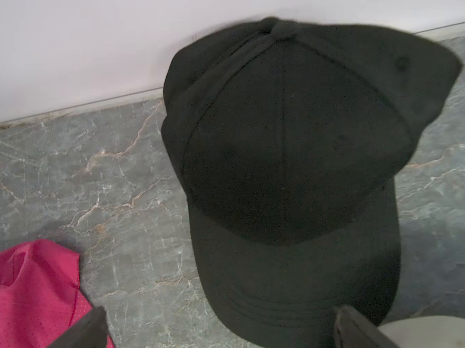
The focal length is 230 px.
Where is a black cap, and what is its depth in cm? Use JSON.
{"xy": [301, 107], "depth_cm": 13.3}
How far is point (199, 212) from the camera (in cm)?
22.7
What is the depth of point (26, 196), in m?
0.31
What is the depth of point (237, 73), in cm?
14.7
